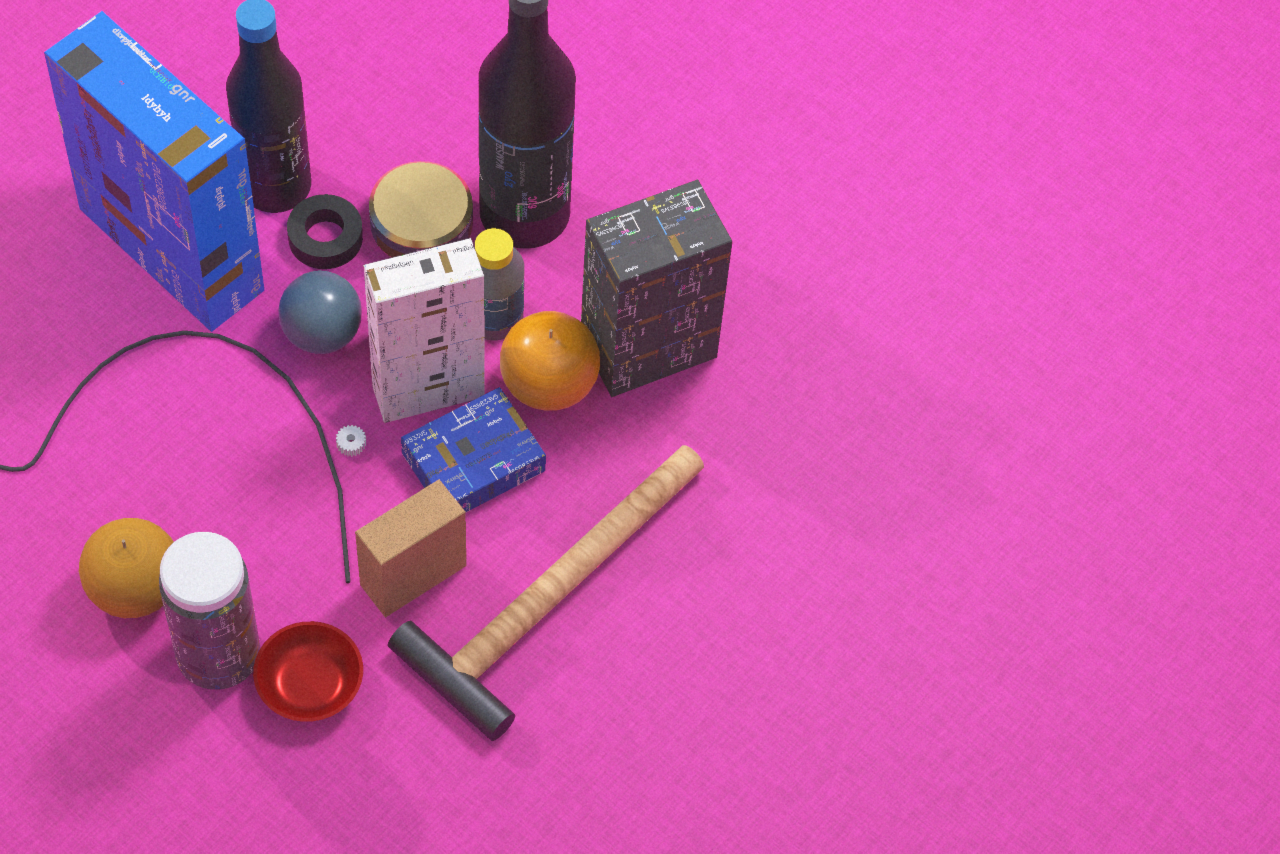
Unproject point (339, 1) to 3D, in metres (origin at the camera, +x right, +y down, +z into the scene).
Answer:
(-0.261, -0.369, 2.502)

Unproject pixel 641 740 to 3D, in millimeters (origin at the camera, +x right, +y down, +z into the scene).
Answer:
(1, 237, 2179)

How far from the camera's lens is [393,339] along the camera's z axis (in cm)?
219.3

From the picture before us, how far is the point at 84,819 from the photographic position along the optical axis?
2128 millimetres

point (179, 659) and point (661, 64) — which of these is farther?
point (661, 64)

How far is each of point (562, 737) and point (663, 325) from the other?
33.3 centimetres

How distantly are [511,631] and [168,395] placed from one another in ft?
1.152

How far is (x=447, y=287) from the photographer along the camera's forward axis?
2.154 m

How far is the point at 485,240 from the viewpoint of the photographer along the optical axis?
2.263 metres

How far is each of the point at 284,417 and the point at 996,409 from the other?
0.573 m

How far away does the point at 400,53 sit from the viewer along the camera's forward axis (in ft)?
8.129

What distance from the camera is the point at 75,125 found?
225.3cm

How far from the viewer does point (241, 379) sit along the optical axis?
2.315m

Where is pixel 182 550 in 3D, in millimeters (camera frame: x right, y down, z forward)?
(-329, 89, 2073)

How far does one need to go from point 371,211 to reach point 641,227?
0.278m

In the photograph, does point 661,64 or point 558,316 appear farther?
point 661,64

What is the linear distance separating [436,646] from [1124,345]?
2.055ft

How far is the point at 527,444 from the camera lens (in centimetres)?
226.5

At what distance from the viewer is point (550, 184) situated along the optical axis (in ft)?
7.593

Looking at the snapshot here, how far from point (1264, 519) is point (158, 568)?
34.19 inches
